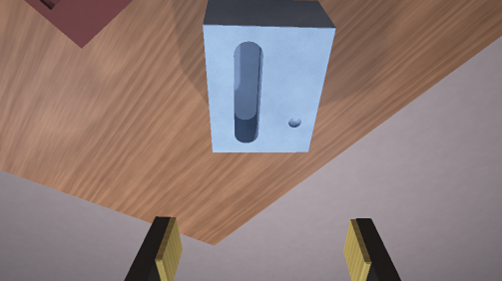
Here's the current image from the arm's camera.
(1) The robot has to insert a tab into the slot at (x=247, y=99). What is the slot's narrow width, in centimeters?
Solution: 2.5
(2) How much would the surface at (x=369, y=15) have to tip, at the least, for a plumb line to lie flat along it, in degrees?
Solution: 90
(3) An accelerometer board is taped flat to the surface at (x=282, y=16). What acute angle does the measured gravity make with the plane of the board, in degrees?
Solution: 0
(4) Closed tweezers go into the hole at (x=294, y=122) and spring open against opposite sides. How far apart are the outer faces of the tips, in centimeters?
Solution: 1.3
